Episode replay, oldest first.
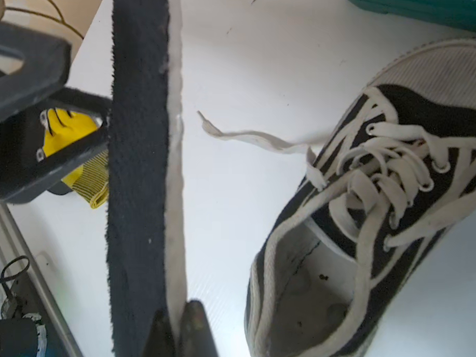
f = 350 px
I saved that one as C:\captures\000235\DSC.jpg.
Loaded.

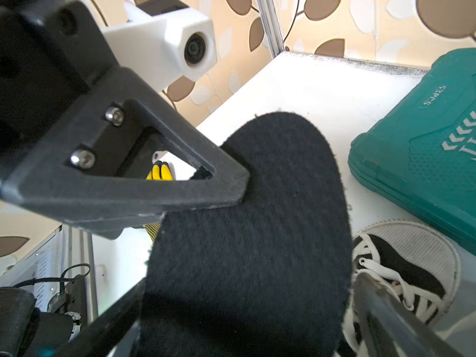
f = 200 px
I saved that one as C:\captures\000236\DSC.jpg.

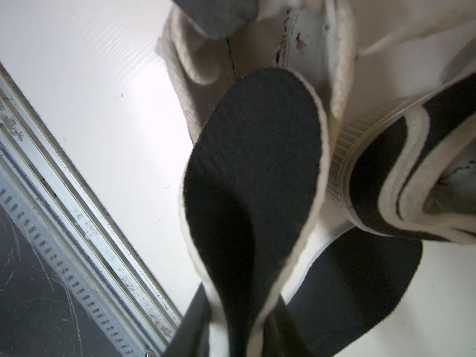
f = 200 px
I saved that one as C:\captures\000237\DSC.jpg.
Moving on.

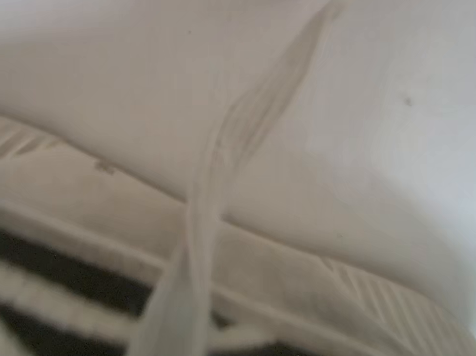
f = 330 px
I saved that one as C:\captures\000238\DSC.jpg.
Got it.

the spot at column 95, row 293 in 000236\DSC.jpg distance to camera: 39.7 cm
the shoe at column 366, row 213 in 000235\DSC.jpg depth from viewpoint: 20.9 cm
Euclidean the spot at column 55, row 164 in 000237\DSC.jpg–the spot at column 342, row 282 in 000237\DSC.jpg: 32.0 cm
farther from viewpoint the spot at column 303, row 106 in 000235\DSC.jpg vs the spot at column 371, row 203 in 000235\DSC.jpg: the spot at column 303, row 106 in 000235\DSC.jpg
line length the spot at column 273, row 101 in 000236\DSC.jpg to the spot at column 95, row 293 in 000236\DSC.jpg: 53.3 cm
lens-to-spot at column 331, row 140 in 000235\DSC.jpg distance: 26.2 cm
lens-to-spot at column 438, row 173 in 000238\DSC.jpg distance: 10.8 cm
